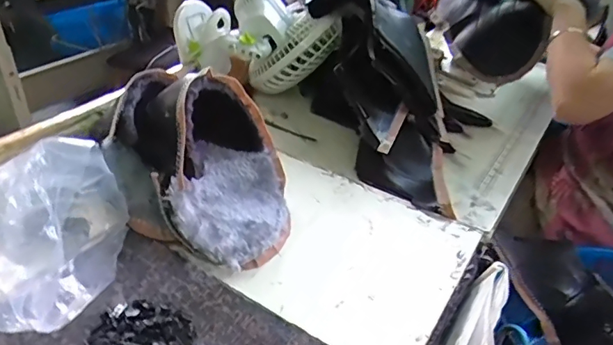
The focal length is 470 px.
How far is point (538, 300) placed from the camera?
791mm

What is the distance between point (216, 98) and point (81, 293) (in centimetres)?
28.7

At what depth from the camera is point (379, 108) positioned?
0.746 m

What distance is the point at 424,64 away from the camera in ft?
2.578

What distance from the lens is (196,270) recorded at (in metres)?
0.508

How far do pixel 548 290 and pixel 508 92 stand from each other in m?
0.420

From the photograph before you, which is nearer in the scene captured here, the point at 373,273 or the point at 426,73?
the point at 373,273

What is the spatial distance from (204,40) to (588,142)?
766 mm

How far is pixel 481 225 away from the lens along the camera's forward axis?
2.148ft

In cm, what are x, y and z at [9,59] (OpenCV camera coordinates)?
(-109.2, -41.6, 173.5)

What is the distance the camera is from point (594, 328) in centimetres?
77.9

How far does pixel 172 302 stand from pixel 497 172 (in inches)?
21.11

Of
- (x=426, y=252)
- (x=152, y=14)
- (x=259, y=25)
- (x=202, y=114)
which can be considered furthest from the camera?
(x=152, y=14)

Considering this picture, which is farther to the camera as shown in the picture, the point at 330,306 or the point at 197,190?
the point at 197,190

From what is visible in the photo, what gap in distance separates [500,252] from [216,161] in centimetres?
50.9

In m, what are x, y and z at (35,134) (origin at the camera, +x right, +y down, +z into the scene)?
(-0.360, -0.050, 0.629)

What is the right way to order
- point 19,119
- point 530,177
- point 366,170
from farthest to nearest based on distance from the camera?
1. point 19,119
2. point 530,177
3. point 366,170

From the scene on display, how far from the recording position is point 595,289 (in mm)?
792

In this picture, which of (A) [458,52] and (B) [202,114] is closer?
(B) [202,114]

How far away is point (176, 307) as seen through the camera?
46.4cm

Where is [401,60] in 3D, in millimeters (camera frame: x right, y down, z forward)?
(151, -177, 751)

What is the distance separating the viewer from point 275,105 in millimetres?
901

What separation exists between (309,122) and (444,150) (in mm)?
245
